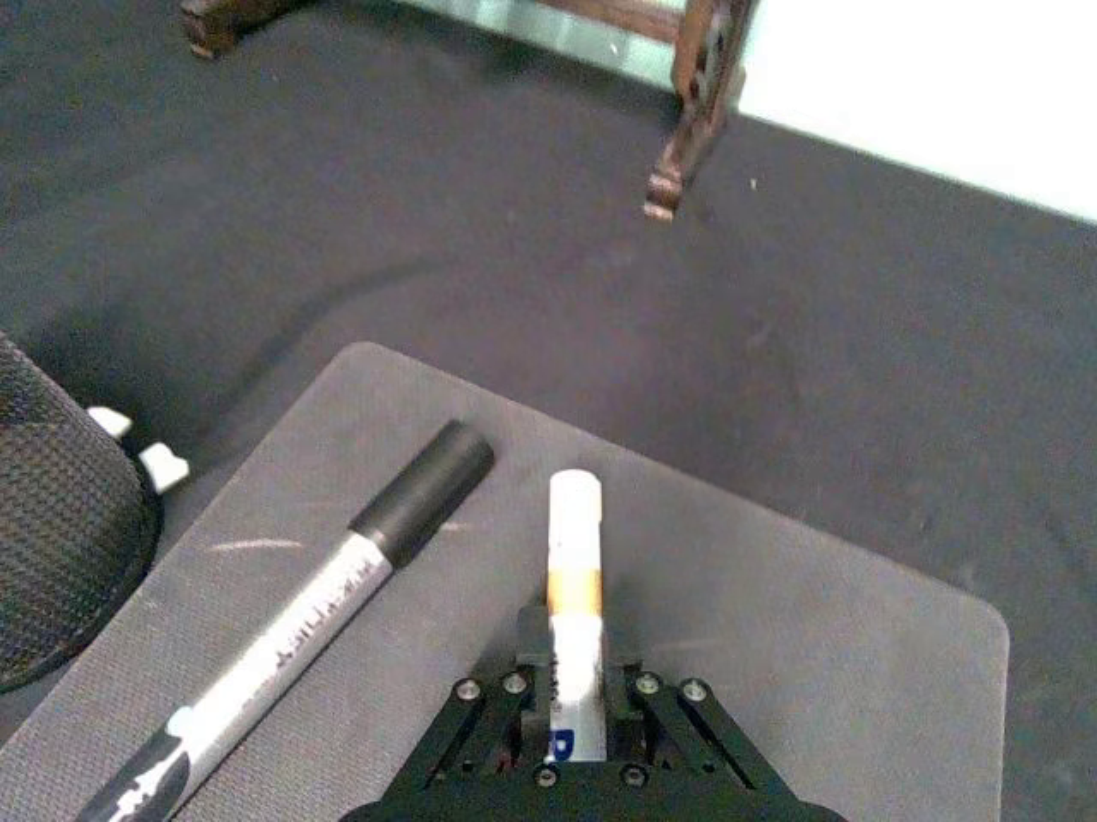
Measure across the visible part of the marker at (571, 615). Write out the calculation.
Real size ~ 1.2 cm
Opposite edges: (551, 615), (600, 615)
Size in pixels = 600 - 551 = 49 px
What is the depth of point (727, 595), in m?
0.194
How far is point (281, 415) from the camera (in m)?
0.223
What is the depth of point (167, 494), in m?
0.205
